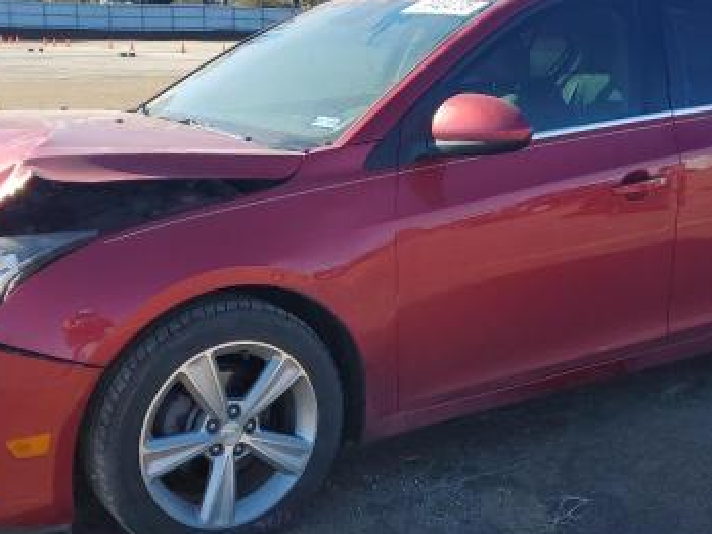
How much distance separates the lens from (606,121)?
3754 mm

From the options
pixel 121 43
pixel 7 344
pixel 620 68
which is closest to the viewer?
pixel 7 344

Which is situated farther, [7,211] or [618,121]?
[618,121]

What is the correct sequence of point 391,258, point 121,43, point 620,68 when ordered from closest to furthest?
point 391,258, point 620,68, point 121,43

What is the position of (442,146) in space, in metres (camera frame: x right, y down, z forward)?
(0.27, -0.38, 3.24)

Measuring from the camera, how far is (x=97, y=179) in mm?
2842

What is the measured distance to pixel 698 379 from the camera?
4.58 meters

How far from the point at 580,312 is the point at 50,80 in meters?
19.3

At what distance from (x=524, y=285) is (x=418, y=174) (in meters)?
0.56

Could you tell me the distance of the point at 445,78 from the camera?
11.3 feet

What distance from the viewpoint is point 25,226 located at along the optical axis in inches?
109

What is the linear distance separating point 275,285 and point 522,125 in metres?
0.91

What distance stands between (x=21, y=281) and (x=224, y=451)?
2.61ft

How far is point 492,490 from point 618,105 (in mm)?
1474

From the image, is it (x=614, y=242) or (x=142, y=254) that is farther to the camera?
(x=614, y=242)

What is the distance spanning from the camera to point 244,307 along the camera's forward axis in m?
3.00

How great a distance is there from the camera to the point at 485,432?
3981mm

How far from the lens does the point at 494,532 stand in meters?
3.21

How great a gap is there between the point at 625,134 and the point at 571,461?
120 cm

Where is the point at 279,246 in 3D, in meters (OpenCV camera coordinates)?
(-0.22, -0.06, 3.02)

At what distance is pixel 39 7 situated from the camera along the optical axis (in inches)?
2237

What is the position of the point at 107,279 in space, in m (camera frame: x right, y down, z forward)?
(-0.66, 0.03, 2.77)

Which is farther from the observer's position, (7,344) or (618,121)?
(618,121)
